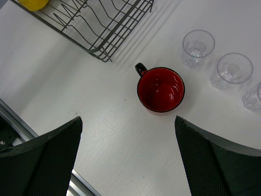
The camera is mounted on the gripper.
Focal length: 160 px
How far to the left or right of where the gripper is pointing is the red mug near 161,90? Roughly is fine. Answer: From here, 0.08 m right.
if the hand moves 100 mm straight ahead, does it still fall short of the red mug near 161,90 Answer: yes
